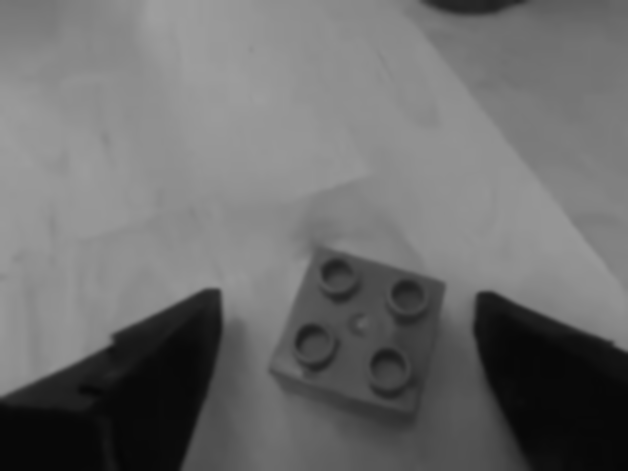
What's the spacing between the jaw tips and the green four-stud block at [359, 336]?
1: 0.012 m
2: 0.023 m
2

